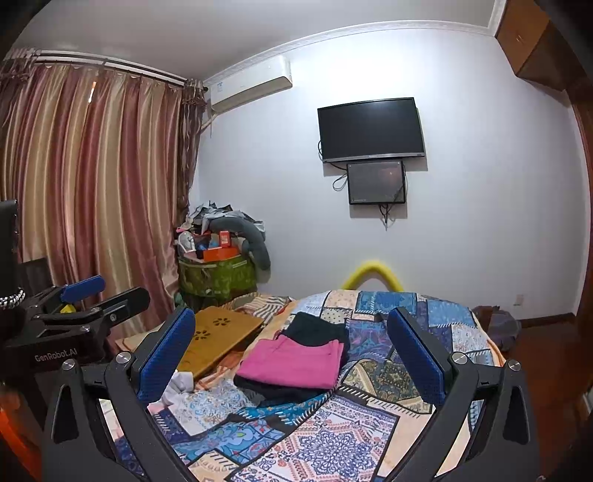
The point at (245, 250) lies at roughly 183.1cm from the camera.
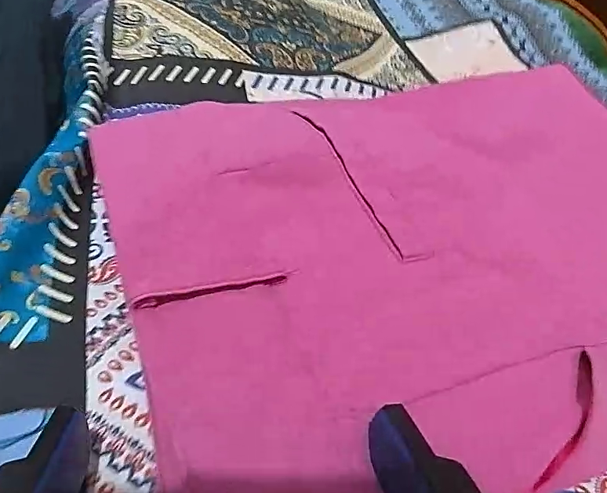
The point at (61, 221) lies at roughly 18.0cm from the camera.
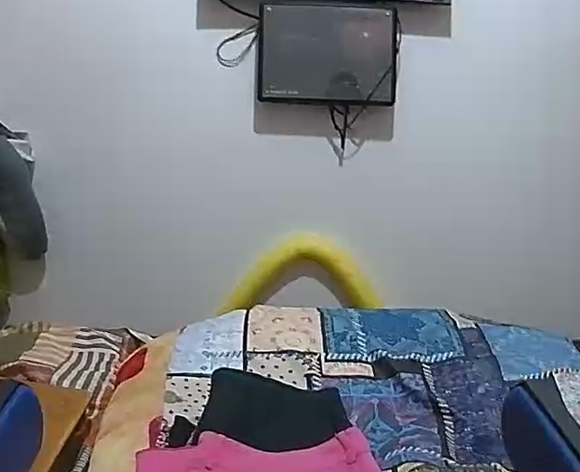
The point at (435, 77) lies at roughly 157.1cm from the camera.
